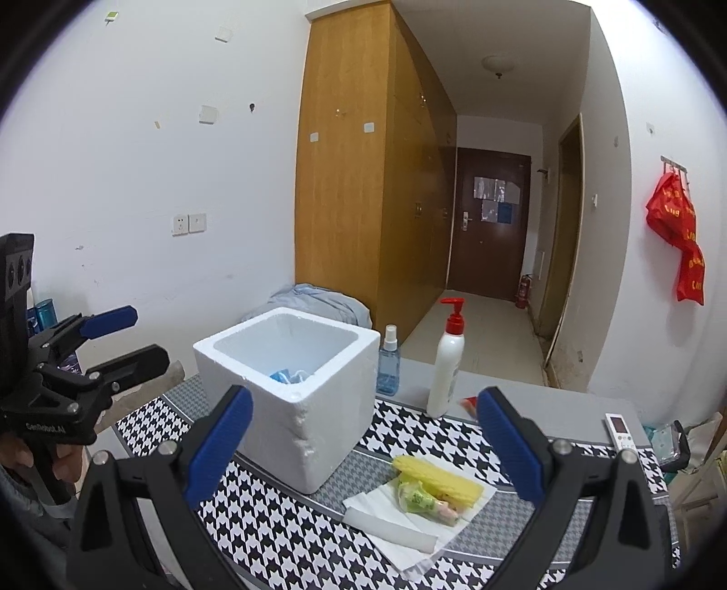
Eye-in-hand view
Operator: Distance of the surface at (557,298) from the lens? Reply in plain English.
Robot: Depth: 228.0 centimetres.
Operator: Depth reading at the yellow toy near (438,482)? Reply in plain English.
Robot: It's about 25.8 centimetres away.
Operator: How far would I have to move to get from the spray bottle near (388,363) to the yellow toy near (438,482) in a straight line? Reply in plain English.
Robot: They're about 24.6 centimetres apart.
Operator: Could you estimate how far the spray bottle near (388,363) is from the camera? Reply in plain English.
Robot: I'd estimate 47.9 centimetres.
Operator: how far away is the white box near (291,386) from the camera in this shot
Reply in plain English.
Robot: I'd estimate 24.6 centimetres.
Operator: Tell me how far into the scene the surface at (421,432) sits, measured from the camera. Reply in plain English.
Robot: It's roughly 40.0 centimetres from the lens.
Operator: Need depth of the surface at (350,437) from the camera. Reply in plain English.
Robot: Close to 34.4 centimetres.
